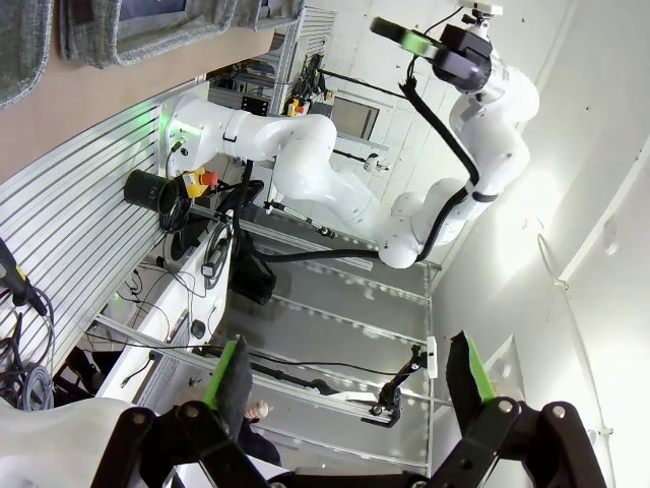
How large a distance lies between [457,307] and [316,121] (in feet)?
10.072

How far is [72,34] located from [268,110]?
1.737m

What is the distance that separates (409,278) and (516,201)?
155.0 cm

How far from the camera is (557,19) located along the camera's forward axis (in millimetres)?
2472

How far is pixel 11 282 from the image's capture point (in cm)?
40.1

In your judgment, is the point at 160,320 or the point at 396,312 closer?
the point at 160,320

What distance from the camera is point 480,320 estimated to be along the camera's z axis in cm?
289.1

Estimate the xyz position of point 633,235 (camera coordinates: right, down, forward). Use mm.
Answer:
(1579, -77, 1440)

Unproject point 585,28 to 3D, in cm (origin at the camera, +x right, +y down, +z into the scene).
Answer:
(213.9, -184.1, 211.1)

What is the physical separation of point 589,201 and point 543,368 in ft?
3.452

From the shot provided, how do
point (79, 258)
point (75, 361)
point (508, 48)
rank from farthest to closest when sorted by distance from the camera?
point (508, 48) > point (75, 361) > point (79, 258)

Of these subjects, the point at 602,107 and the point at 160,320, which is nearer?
the point at 160,320

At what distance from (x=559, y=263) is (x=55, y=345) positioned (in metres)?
2.501

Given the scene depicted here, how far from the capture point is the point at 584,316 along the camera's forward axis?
167.9 centimetres

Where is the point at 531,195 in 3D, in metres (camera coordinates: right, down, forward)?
(1.643, -0.440, 2.650)

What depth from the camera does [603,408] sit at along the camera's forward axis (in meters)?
1.291

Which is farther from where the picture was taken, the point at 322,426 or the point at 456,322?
the point at 456,322

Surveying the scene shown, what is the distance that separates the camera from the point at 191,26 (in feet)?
1.396

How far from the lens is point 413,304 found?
3787 millimetres

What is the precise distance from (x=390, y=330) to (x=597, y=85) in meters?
2.795

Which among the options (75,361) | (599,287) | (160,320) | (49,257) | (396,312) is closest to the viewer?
(49,257)

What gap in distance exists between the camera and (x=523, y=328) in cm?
223.5

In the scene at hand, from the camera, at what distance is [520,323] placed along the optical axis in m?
2.295
